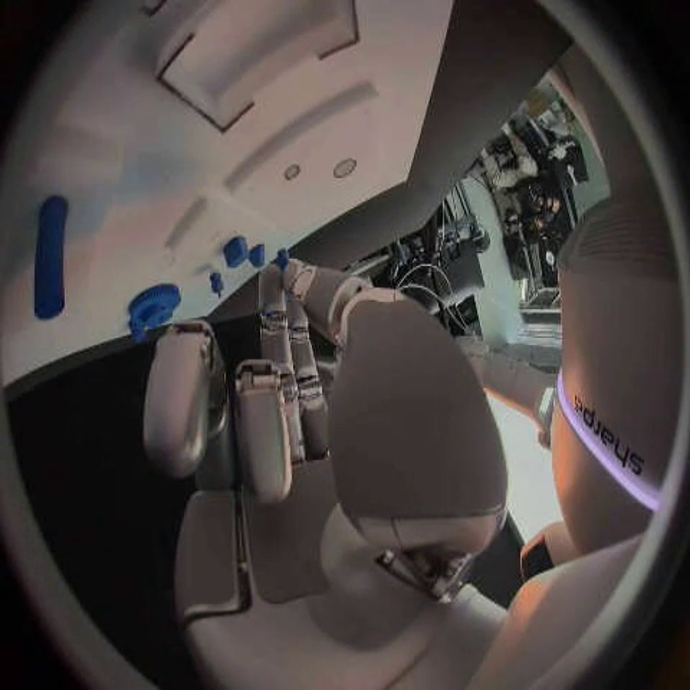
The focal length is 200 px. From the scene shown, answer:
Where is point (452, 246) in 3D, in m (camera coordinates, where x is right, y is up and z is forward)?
(0.894, 0.626, 1.321)

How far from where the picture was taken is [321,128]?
0.092 meters

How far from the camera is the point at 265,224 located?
0.547 feet

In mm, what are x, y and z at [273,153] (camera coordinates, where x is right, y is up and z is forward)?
(-42, 97, 95)

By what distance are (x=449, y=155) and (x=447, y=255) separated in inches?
54.53

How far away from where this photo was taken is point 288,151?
0.099 meters

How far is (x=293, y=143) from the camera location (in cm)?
9.4

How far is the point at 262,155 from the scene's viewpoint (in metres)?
0.094

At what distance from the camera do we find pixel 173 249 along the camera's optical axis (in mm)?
117

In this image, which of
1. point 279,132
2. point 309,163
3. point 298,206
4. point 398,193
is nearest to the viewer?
point 279,132

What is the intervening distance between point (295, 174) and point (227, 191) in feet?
0.168

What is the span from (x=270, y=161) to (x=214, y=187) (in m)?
0.040

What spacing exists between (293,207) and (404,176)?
150 mm

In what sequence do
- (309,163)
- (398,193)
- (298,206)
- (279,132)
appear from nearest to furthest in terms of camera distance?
1. (279,132)
2. (309,163)
3. (298,206)
4. (398,193)

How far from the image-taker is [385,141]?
0.432ft

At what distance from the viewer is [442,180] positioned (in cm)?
26.3

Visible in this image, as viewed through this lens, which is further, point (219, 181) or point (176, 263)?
point (176, 263)

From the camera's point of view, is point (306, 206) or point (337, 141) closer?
point (337, 141)

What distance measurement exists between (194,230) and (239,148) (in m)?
0.068

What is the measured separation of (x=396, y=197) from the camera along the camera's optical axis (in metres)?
0.267

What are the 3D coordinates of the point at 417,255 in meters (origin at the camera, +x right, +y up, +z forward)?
(0.300, 0.277, 0.686)

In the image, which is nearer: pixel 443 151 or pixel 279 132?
pixel 279 132

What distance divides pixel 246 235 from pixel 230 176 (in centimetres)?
7.0
